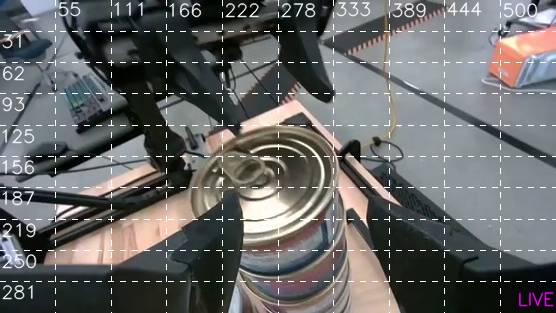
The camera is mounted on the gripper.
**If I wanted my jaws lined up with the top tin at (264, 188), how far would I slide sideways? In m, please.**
left 0.020 m

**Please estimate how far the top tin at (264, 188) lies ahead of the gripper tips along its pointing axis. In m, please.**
0.041 m

